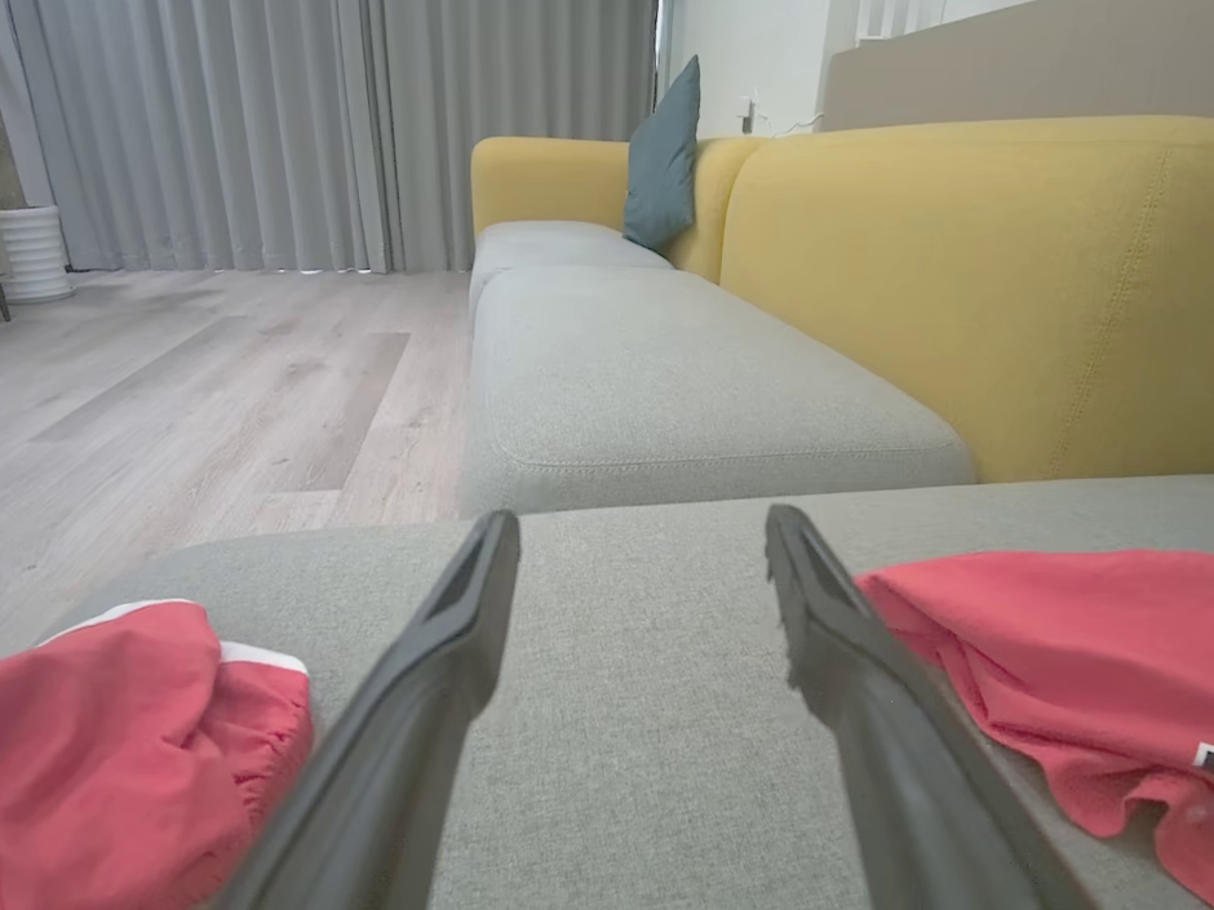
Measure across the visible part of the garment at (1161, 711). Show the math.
Actual size ≈ 12.2 cm
Opposite edges: (1161, 553), (1161, 860)
Size in pixels = 860 − 553 = 307 px
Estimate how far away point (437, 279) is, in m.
3.305
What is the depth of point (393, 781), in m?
0.061
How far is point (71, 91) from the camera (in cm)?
285.5
